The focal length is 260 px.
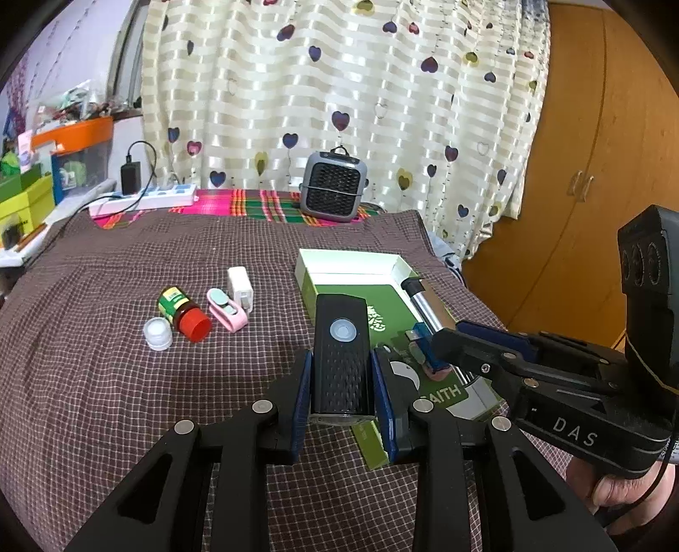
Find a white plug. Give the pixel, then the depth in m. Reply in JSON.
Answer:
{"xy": [240, 287], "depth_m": 0.239}

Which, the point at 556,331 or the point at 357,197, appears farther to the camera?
the point at 556,331

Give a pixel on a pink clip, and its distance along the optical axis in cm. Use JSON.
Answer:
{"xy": [226, 313], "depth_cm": 22.4}

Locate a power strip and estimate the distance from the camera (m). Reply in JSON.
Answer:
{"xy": [144, 202], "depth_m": 0.395}

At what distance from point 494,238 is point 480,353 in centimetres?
104.6

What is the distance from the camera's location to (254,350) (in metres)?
0.223

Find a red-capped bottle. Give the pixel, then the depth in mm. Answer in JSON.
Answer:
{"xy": [183, 312], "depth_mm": 200}

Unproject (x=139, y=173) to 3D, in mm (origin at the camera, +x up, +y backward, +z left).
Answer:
(240, -390, 417)

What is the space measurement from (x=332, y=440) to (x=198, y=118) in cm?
80.0

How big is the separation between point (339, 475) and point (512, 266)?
1.022 metres

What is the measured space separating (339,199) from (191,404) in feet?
1.394

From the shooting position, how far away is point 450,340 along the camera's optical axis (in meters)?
0.129

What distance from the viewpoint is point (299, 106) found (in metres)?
0.571

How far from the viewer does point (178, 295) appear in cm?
21.0

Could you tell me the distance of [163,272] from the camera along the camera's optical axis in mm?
267

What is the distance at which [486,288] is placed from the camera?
1008mm

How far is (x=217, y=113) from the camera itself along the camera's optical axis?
0.510m

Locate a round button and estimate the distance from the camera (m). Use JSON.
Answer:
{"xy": [343, 330], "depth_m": 0.122}

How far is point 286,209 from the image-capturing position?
0.515 meters

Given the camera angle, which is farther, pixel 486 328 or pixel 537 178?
pixel 537 178

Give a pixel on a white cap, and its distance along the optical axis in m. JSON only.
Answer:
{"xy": [158, 334], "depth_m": 0.185}

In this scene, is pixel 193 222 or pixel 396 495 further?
pixel 193 222

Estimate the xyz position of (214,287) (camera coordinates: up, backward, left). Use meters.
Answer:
(0.000, -0.277, 0.142)
